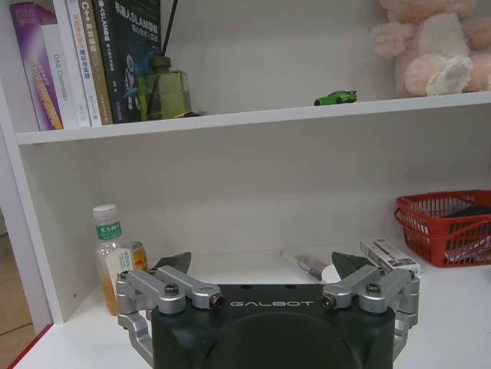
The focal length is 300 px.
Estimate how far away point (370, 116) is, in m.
0.705
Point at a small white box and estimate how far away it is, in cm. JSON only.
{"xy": [389, 257], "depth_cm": 64.1}
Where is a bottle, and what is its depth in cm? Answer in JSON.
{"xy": [115, 259], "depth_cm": 53.9}
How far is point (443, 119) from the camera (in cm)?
71.1
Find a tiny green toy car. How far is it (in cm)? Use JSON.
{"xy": [340, 96], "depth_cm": 53.3}
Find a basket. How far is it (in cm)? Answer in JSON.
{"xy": [449, 242], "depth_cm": 60.1}
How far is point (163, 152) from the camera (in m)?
0.721
